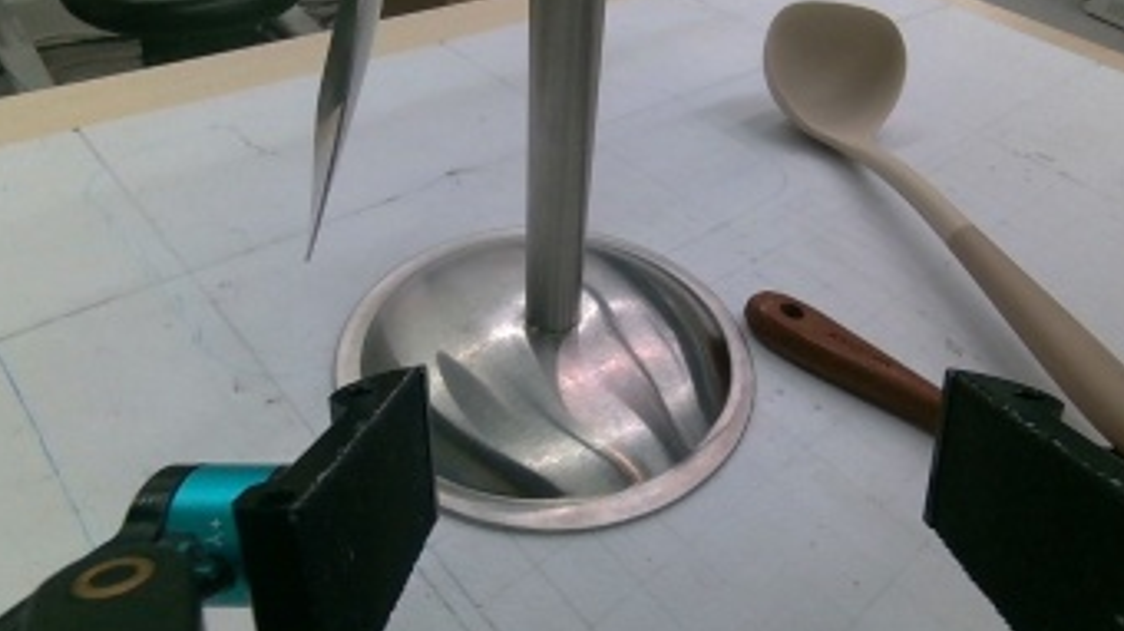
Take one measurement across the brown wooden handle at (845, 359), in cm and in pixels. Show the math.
Physical size ≈ 2.0 cm
Endpoints: (832, 382), (859, 337)
Size in the image = √((859 − 832)² + (382 − 337)²) = 52 px
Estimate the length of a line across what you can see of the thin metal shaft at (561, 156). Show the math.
Physical size ≈ 1.7 cm
Endpoints: (531, 156), (590, 157)
Size in the image = √((590 − 531)² + (157 − 156)²) = 59 px
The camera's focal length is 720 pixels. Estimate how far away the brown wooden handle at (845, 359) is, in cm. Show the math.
Distance = focal length × physical size ÷ size in the image = 720 × 2.0 ÷ 52 = 27.7 cm
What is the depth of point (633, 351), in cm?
26.4
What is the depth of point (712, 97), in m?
0.42
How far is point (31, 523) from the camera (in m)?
0.20
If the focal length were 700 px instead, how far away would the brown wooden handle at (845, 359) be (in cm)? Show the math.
Distance = focal length × physical size ÷ size in the image = 700 × 2.0 ÷ 52 = 26.9 cm
